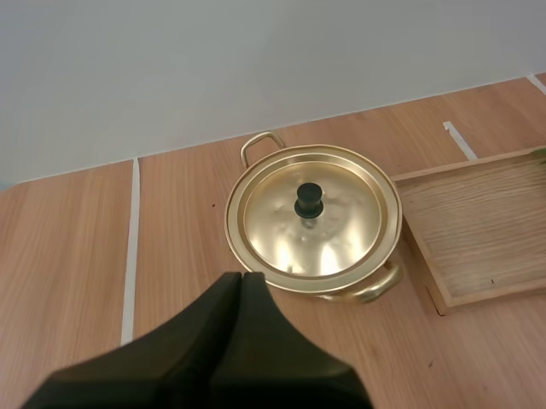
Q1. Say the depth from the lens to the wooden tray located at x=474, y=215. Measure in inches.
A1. approximately 14.6 in

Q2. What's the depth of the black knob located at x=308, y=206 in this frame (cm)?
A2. approximately 29.9 cm

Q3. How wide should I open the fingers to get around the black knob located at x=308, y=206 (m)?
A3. approximately 0.022 m

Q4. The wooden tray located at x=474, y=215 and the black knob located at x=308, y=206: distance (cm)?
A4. approximately 20.8 cm

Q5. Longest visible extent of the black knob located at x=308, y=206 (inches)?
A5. approximately 1.3 in

